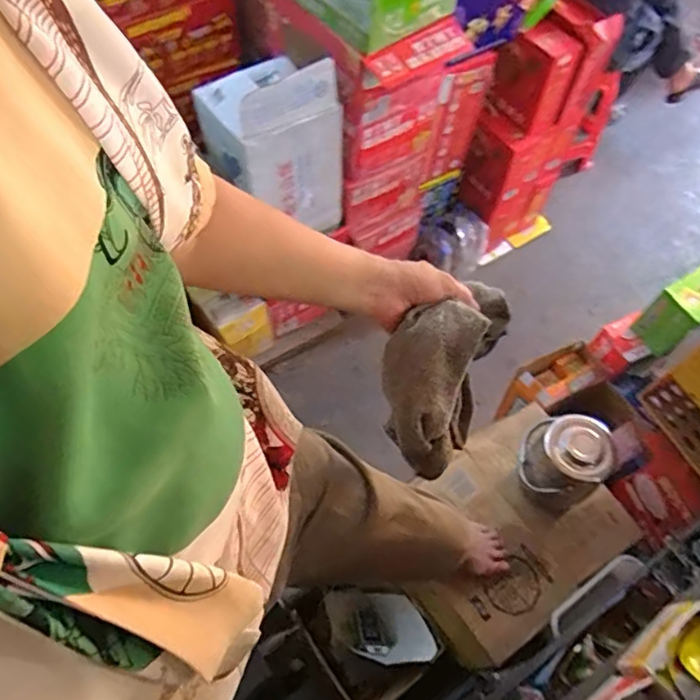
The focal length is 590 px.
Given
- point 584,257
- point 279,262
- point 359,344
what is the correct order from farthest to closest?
point 584,257, point 359,344, point 279,262

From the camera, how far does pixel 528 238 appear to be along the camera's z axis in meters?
2.383

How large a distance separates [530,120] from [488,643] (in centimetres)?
147.4

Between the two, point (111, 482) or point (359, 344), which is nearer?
point (111, 482)

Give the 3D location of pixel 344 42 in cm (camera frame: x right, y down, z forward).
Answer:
(-1.2, -69.4, 133.1)

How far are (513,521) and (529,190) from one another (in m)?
1.309

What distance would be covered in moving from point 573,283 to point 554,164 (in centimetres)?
52.7

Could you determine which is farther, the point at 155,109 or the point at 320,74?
the point at 320,74

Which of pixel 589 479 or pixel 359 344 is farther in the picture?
pixel 359 344

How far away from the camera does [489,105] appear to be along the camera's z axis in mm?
1897

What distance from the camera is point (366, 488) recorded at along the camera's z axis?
0.644 m

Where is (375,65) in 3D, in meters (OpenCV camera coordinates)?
(0.057, -0.629, 1.304)

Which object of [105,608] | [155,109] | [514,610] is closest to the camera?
[105,608]

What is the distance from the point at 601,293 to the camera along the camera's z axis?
7.719 ft

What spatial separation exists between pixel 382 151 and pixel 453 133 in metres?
0.343

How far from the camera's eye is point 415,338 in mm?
542

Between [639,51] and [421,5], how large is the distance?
1.197 meters

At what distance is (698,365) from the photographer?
970 millimetres

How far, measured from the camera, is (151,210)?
28.3 centimetres

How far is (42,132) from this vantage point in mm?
211

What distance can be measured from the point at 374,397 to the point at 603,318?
95.5 cm

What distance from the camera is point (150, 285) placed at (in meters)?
0.261

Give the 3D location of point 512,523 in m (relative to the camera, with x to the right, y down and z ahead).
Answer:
(0.319, 0.342, 1.161)
